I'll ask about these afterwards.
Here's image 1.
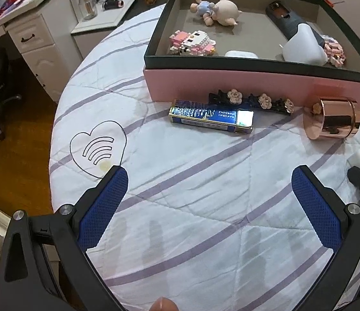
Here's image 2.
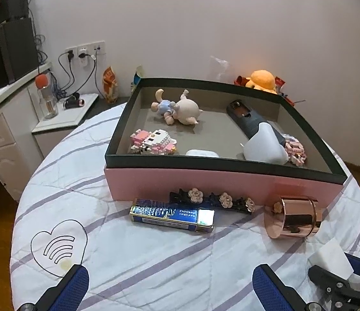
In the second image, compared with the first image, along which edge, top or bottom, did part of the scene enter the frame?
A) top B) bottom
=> A) top
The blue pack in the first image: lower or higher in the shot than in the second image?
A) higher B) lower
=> A) higher
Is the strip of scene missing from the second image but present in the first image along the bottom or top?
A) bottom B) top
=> A) bottom
